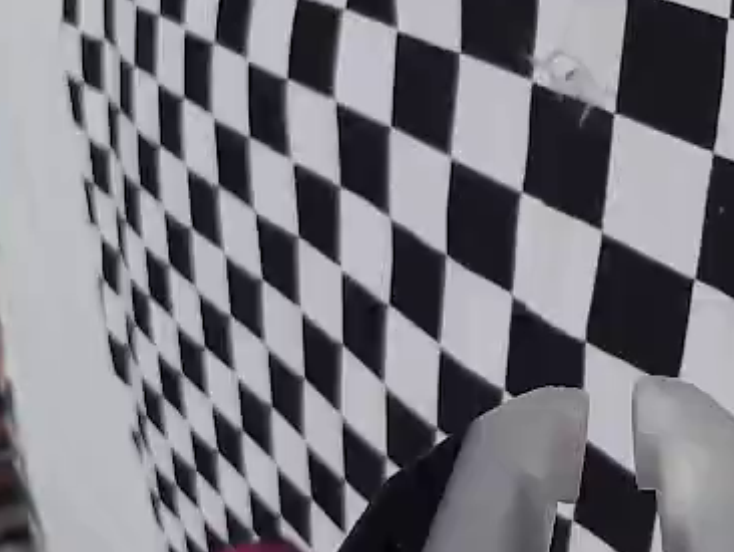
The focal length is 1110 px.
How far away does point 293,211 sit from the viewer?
26.4 centimetres

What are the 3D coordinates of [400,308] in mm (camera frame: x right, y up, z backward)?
(7, -7, -233)

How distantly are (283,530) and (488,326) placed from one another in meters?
0.15

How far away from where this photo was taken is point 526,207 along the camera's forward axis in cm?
18.9

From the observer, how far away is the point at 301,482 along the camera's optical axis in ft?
1.00

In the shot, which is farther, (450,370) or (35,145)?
(35,145)

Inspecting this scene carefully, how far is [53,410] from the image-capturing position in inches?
22.25

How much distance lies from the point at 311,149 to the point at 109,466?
290 mm

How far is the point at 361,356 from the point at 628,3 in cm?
11.9

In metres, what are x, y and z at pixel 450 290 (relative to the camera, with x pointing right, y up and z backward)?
(0.016, -0.003, -0.214)

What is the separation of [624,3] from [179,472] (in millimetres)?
285

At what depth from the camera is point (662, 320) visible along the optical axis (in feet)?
0.55

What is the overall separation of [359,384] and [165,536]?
0.22 m

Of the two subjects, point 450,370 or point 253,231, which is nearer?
point 450,370

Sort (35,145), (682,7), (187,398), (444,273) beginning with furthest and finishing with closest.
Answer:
1. (35,145)
2. (187,398)
3. (444,273)
4. (682,7)

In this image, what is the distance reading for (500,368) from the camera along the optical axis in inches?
8.10

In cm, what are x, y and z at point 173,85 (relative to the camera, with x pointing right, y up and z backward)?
(-5.7, 5.4, -30.7)

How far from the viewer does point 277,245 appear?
27.8 centimetres

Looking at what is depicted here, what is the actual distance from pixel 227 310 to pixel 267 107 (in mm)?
76

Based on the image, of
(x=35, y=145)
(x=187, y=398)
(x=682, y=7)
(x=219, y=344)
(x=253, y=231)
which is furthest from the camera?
(x=35, y=145)

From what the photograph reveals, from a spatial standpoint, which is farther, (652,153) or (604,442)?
(604,442)

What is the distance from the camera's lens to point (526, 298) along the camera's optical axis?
7.68 inches

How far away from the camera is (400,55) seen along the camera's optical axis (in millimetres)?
211
